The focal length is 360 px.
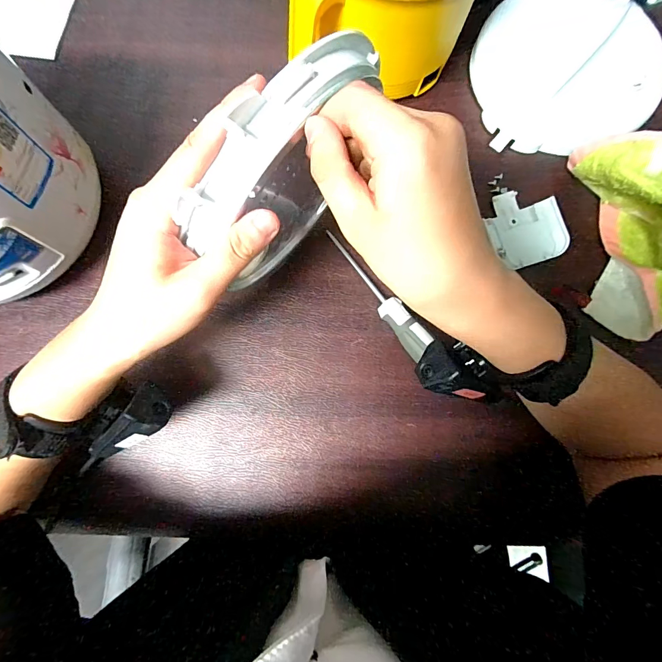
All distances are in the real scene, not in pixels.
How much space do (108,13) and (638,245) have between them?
65.6cm

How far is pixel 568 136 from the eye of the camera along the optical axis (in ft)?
1.29

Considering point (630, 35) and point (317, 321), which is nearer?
point (317, 321)

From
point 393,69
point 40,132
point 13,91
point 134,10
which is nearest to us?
point 13,91

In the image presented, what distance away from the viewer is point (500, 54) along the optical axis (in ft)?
1.30

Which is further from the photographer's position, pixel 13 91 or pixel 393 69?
pixel 393 69

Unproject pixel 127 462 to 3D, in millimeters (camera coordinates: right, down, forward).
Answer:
(-184, 118, 323)

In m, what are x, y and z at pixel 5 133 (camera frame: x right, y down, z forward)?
(-0.217, -0.131, 0.227)

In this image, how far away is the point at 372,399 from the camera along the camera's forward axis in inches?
13.69

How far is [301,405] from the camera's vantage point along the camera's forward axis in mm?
343

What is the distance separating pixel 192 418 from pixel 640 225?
0.49m

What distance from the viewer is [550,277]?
36.6 centimetres

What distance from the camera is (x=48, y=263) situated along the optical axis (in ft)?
1.00

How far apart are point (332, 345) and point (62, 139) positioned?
0.29 m

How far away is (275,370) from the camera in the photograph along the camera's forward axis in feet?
1.14

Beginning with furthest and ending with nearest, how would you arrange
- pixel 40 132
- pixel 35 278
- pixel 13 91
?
1. pixel 35 278
2. pixel 40 132
3. pixel 13 91

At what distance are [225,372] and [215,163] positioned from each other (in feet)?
0.73

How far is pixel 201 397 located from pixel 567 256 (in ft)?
1.27

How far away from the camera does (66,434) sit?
229 millimetres

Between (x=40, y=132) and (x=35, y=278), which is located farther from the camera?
(x=35, y=278)

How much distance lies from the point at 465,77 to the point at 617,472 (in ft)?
1.38

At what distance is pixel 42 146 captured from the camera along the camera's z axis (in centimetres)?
26.1

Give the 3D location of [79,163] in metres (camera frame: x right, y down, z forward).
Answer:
(-0.226, -0.149, 0.308)
